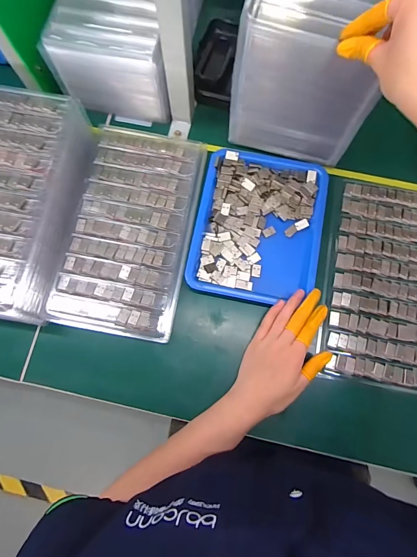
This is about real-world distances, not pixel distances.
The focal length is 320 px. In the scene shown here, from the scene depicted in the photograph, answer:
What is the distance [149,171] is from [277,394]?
0.352m

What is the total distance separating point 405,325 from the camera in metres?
0.434

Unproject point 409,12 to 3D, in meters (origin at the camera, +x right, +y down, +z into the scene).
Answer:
(0.153, -0.201, 0.245)

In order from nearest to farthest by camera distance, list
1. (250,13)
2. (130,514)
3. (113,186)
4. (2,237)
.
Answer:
(130,514)
(250,13)
(2,237)
(113,186)

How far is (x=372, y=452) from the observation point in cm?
42.7

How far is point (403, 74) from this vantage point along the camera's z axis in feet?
0.841

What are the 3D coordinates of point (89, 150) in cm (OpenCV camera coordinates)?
(-17.3, -18.6, 46.9)

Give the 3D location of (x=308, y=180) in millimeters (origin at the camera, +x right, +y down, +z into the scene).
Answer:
(145, -142, 470)

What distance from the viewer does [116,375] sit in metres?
0.429

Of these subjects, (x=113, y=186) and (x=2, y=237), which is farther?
(x=113, y=186)

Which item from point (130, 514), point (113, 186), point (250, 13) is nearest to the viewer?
point (130, 514)

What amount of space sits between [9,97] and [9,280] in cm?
24.9

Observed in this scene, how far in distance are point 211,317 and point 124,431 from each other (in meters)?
1.064

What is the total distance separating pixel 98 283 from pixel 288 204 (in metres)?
0.291

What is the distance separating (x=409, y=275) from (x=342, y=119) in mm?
231

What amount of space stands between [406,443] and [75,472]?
3.952ft

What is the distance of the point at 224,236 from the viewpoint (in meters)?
0.464

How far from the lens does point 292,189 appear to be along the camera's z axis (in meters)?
0.471

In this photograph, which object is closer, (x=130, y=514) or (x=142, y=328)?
(x=130, y=514)

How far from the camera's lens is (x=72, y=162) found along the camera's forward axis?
43.8 cm

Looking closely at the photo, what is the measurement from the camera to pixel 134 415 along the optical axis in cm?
130.8

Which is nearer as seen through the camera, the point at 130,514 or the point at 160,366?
the point at 130,514

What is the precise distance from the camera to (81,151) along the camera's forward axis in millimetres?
454
